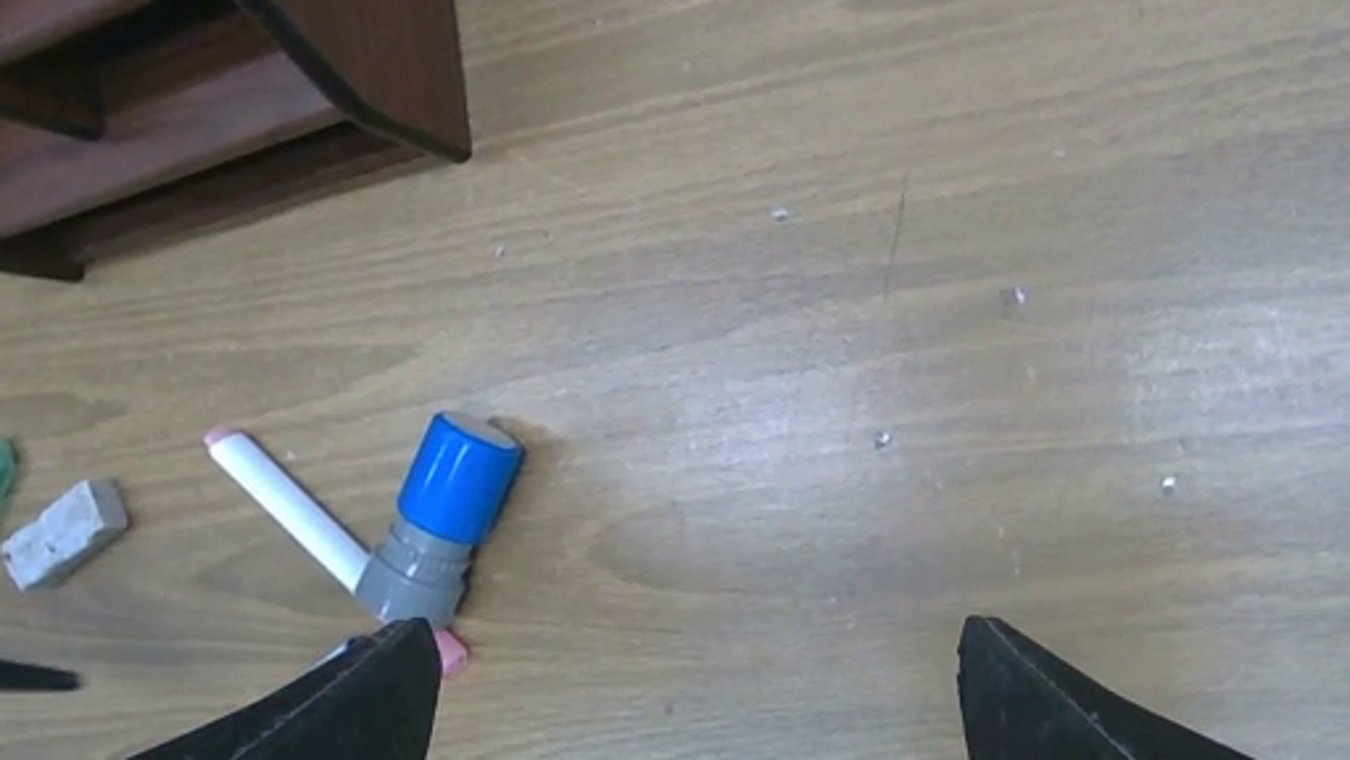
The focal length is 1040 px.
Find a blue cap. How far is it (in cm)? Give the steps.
Position in the image: (468, 460)
Opposite edges: (435, 535), (483, 424)
Apparent size = sqrt((483 - 435)^2 + (535 - 424)^2) = 121 px
Physical size ≈ 3.5 cm
Distance from the camera = focal length * physical size / apparent size = 1040 * 3.5 / 121 = 30.1 cm
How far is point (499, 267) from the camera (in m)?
0.318
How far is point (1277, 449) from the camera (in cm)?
23.9
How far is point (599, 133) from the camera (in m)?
0.304
